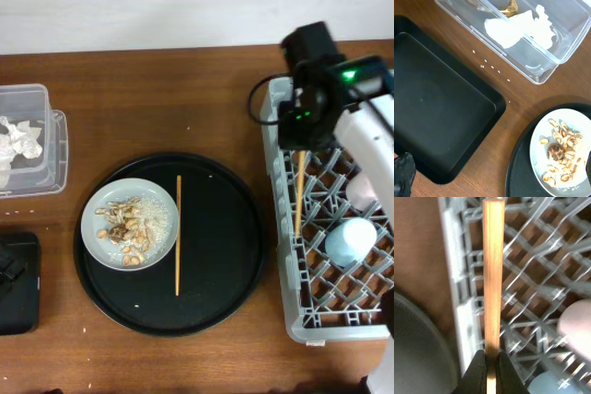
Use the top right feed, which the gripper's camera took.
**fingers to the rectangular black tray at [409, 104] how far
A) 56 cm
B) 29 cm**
B

